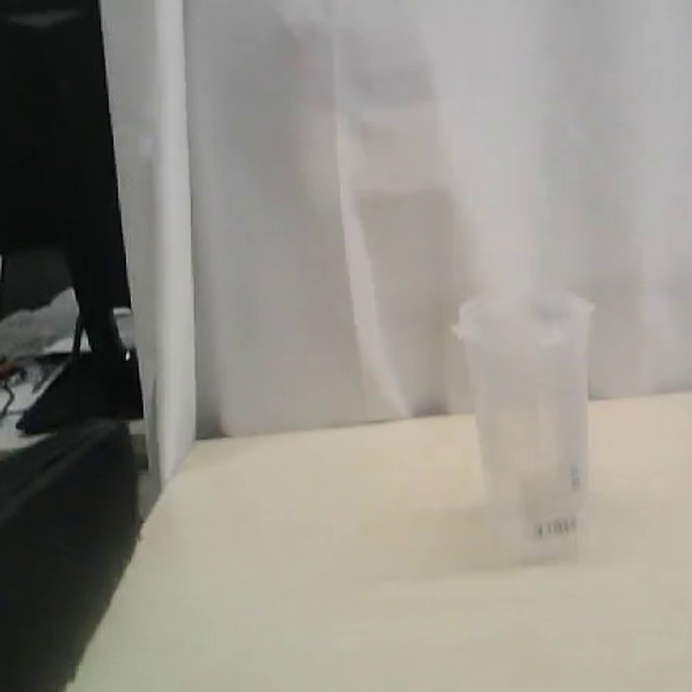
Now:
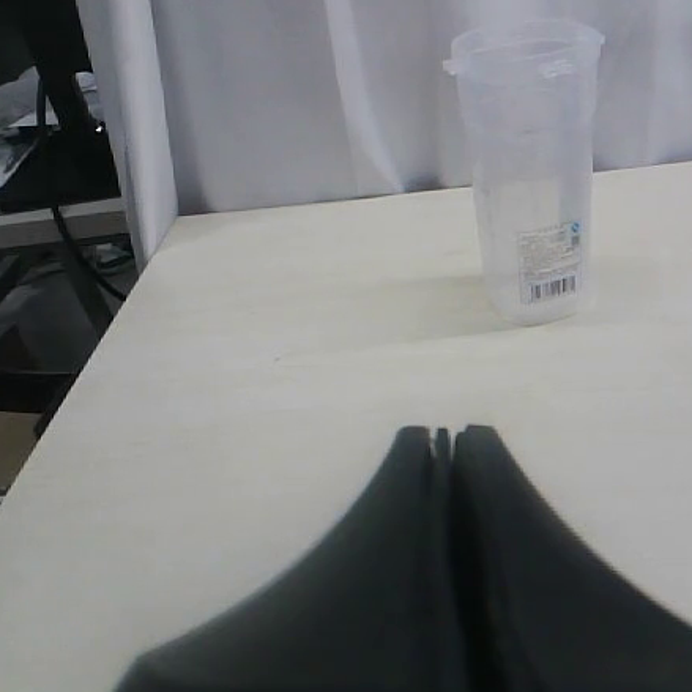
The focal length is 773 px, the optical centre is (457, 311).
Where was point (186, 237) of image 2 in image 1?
[203, 463]
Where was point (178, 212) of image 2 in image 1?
[196, 437]
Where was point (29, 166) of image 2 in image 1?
[57, 388]
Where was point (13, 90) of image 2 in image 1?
[48, 315]
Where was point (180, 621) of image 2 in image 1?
out of view
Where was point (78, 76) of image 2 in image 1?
[115, 310]
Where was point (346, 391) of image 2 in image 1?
[352, 639]
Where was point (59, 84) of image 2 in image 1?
[96, 318]
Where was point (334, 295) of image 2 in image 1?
[344, 529]
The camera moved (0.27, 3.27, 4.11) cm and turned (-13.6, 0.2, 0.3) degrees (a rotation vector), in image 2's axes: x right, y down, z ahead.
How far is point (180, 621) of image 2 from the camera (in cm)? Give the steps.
Same point in image 1: out of view, so can't triangulate
Depth ≈ 32.9 cm
